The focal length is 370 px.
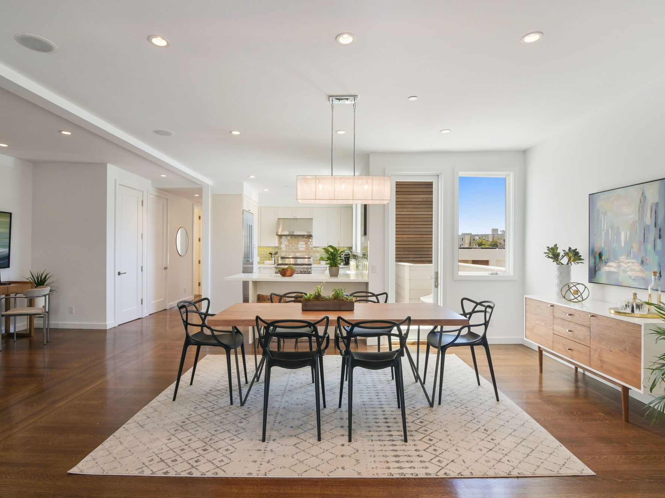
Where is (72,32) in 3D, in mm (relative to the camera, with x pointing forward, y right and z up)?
(2352, -1660, 1386)

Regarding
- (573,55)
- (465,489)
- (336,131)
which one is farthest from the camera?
(336,131)

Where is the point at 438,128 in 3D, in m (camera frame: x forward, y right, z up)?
(4.19, 1.19, 1.36)

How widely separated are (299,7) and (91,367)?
4097mm

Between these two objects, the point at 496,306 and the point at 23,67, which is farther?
the point at 496,306

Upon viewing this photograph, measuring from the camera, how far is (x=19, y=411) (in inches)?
115

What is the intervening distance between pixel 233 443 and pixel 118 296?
4855 mm

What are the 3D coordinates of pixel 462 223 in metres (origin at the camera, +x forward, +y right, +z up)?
(5.22, 1.81, 0.35)

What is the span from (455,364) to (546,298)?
3.97 feet

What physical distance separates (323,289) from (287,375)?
6.01ft

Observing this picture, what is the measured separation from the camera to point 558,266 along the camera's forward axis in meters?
4.05

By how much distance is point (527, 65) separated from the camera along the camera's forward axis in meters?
2.80

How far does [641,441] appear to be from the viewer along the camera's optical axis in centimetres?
256

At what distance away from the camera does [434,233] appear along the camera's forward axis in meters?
5.30

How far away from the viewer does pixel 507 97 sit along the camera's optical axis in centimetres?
339

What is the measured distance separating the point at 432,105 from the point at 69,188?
568 cm

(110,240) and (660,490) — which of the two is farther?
(110,240)

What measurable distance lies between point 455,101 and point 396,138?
115 cm

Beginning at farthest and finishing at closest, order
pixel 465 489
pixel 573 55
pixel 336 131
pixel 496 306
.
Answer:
pixel 496 306
pixel 336 131
pixel 573 55
pixel 465 489

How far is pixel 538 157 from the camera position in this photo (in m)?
4.84

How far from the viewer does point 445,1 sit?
2.07m

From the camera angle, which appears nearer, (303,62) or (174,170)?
(303,62)

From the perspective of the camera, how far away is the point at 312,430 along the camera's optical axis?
105 inches
